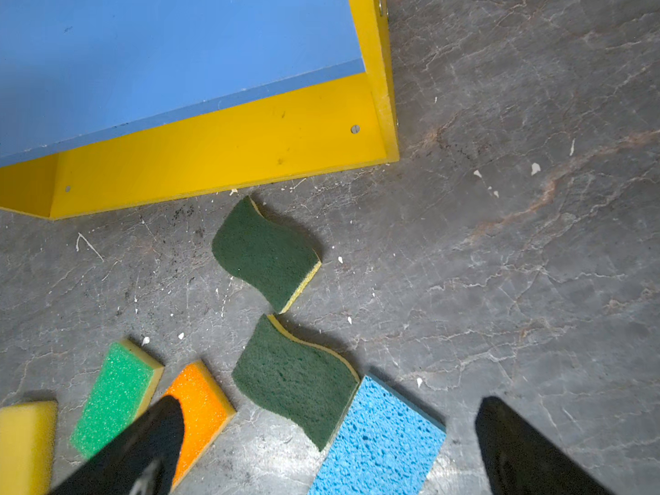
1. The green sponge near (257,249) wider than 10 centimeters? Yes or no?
No
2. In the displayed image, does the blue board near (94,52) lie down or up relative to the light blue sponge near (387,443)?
Up
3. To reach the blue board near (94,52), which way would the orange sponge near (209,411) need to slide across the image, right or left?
Left
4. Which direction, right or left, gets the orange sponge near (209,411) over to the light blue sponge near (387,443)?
Right
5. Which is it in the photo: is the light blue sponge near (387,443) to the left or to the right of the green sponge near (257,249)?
Right
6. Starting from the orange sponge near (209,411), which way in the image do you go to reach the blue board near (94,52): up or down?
Up
